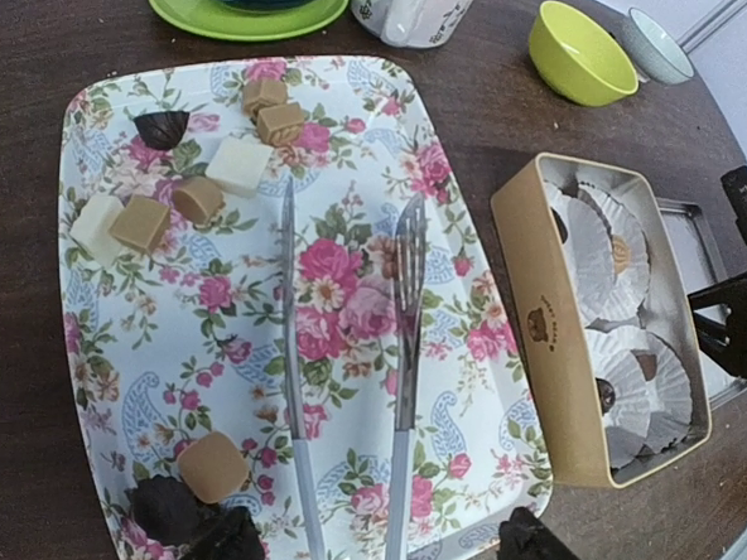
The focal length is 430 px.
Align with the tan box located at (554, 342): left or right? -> right
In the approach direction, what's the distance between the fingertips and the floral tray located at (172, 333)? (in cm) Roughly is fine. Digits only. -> 10
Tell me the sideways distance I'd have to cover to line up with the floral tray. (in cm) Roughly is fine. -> left: 10
